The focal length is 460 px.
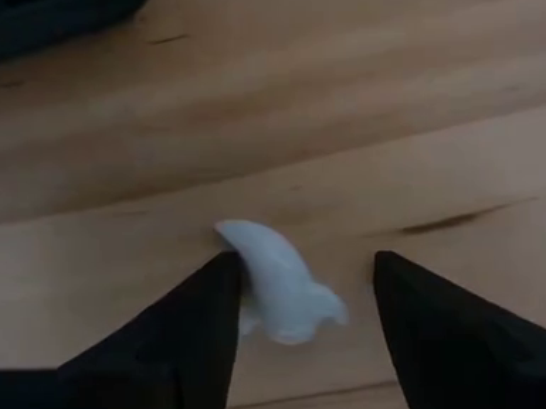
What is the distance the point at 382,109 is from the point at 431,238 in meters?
0.031

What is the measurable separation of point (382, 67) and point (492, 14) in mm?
25

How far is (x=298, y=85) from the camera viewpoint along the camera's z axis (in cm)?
9.6

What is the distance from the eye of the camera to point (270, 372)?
108 mm

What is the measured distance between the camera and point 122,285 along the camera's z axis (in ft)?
0.340

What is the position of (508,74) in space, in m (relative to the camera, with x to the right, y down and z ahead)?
(0.050, -0.028, 0.097)

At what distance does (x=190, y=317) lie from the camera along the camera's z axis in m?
0.070

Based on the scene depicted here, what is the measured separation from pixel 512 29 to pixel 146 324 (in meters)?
0.092

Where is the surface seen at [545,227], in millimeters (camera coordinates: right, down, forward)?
(61, 5, 103)

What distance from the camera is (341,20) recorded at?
0.308 ft

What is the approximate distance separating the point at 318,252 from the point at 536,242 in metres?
0.050

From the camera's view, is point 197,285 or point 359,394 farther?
point 359,394

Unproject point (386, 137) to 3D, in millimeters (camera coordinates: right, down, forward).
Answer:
(24, -14, 99)

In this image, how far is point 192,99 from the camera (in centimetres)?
9.6

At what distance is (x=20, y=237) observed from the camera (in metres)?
0.101

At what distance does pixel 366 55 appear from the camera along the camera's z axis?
0.095 m

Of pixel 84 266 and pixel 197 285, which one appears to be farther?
pixel 84 266

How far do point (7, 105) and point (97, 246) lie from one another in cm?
3.5

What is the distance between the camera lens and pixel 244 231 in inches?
4.00

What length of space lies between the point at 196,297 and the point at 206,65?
0.048 m
